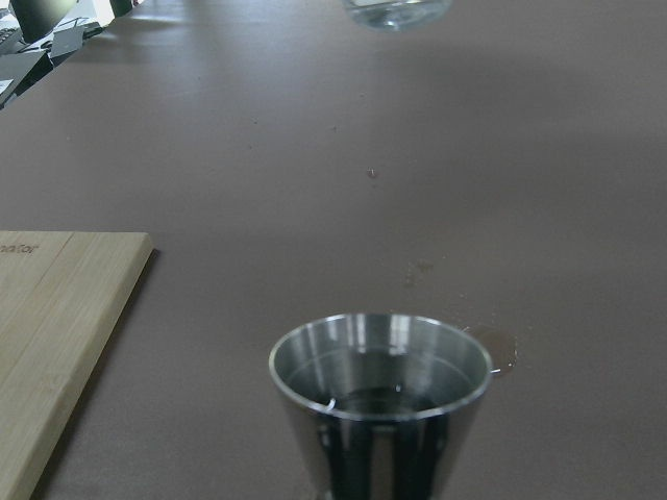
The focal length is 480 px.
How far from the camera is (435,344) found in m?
0.124

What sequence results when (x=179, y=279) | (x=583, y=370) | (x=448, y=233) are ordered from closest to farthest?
(x=583, y=370) → (x=179, y=279) → (x=448, y=233)

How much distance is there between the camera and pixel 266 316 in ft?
1.147

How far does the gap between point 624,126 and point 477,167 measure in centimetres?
19.3

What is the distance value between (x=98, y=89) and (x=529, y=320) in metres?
0.627

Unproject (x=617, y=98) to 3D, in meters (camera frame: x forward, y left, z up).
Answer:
(0.586, -0.344, 0.188)

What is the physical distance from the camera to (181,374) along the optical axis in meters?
0.316

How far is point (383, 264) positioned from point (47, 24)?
74.8cm

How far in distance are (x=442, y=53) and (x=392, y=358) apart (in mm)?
683

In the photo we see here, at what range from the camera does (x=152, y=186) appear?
481 mm

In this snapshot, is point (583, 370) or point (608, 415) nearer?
point (608, 415)

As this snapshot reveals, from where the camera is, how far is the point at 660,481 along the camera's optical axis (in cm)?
25.4

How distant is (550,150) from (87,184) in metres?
0.475

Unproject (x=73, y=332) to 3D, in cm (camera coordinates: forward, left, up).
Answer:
(32.3, 17.4, -5.3)

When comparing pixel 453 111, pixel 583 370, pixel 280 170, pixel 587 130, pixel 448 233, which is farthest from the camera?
pixel 453 111

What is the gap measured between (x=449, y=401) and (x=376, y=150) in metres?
0.423

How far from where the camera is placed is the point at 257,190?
0.470 meters

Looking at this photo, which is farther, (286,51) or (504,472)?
(286,51)

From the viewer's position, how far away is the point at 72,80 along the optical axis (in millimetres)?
691

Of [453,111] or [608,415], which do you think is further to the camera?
[453,111]

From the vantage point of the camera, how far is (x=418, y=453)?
9.9 cm

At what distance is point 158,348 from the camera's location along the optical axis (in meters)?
0.331

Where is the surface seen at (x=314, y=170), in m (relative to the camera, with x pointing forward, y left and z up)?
(0.493, 0.020, 0.084)
